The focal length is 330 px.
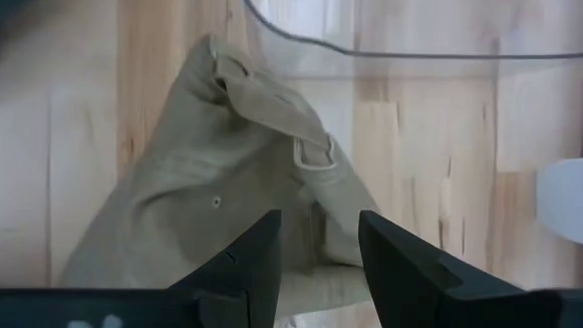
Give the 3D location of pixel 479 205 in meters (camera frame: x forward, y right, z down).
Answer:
(0.279, 0.161, 0.035)

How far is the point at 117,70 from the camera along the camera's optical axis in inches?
8.96

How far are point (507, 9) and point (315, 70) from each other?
0.180 m

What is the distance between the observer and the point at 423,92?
10.54 inches

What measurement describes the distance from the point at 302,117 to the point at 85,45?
16.9cm

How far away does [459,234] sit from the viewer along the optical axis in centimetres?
27.6

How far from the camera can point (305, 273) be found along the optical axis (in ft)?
0.689

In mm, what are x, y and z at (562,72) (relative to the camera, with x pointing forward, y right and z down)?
(290, 242, -82)

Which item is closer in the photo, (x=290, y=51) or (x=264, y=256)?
(x=264, y=256)

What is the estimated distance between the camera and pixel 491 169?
0.918 feet

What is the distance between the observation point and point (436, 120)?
0.887 feet

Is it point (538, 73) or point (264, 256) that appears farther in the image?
point (538, 73)

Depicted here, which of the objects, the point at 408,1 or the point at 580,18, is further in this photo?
the point at 580,18

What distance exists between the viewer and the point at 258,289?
65mm

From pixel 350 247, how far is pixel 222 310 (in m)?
0.159

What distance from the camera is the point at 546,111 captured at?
28.8 centimetres

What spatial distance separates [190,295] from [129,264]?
0.176 meters

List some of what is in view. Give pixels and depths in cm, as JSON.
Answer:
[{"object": "tan hat", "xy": [219, 184], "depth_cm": 21.9}]
